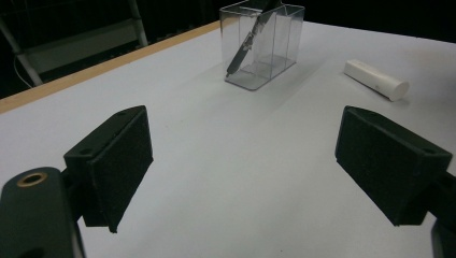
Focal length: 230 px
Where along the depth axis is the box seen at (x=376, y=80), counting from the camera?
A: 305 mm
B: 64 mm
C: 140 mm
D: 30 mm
A
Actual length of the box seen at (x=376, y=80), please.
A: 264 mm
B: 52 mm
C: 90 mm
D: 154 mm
C
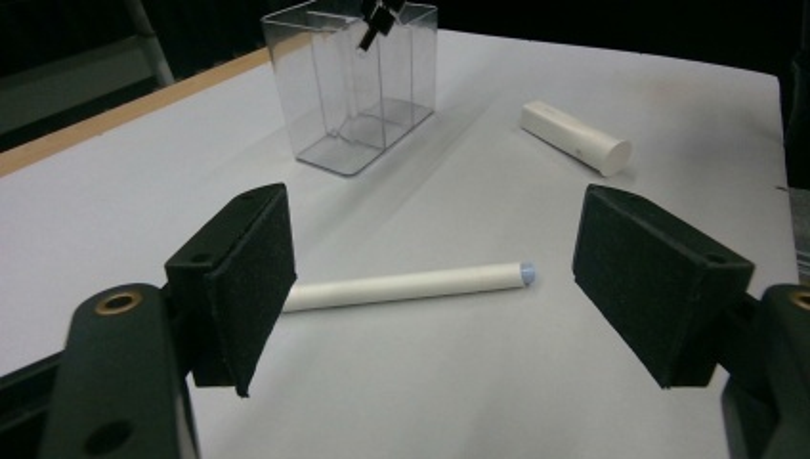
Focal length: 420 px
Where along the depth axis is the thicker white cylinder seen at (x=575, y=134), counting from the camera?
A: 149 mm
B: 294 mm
B
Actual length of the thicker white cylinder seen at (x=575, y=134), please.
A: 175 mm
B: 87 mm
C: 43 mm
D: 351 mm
B
